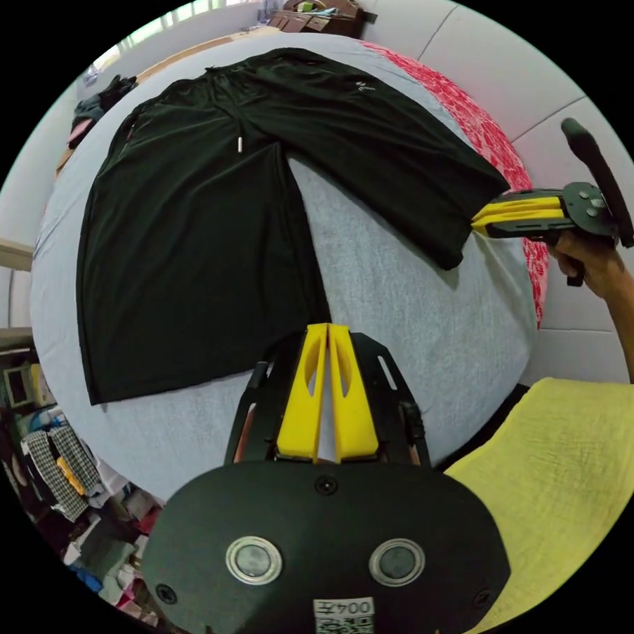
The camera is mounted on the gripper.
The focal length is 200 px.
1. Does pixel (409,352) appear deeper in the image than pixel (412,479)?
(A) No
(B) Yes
B
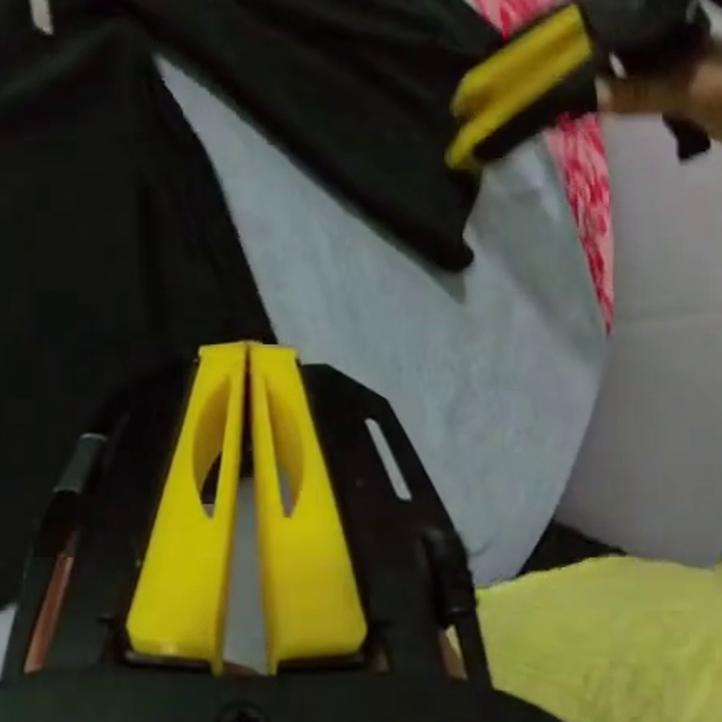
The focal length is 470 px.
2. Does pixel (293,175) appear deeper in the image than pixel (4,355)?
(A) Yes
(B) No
A
